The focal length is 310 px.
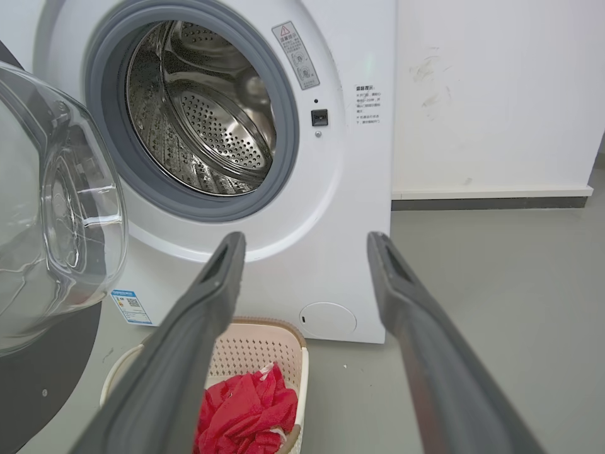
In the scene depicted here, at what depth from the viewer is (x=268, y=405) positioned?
49.0cm

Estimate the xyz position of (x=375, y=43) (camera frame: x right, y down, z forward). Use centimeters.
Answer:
(8.3, -21.1, 35.3)

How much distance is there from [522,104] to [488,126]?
9.9 centimetres

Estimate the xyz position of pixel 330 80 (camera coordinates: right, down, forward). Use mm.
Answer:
(35, -188, 396)

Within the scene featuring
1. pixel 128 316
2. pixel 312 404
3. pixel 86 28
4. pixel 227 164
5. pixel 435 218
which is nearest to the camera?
pixel 86 28

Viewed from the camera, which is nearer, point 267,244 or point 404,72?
point 267,244

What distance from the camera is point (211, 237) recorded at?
1.873ft

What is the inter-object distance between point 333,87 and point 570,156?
0.927 meters

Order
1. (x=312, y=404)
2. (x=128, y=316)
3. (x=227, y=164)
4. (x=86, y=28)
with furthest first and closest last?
(x=227, y=164)
(x=128, y=316)
(x=312, y=404)
(x=86, y=28)

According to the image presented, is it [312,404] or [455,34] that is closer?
[312,404]

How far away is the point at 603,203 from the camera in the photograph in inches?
38.89

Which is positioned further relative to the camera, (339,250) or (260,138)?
(260,138)

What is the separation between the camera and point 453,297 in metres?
0.750

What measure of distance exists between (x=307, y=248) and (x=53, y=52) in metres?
0.488

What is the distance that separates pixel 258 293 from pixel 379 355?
0.285 meters

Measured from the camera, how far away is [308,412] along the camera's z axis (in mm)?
564

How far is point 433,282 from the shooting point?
2.626 feet

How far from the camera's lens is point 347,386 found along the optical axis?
59.7 centimetres

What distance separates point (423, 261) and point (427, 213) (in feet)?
0.879

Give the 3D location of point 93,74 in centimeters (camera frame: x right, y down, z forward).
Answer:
(-31.2, -22.7, 44.9)

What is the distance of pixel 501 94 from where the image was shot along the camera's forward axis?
0.863 meters

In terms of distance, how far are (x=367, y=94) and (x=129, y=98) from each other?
1.400 ft

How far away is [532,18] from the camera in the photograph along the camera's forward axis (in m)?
0.762
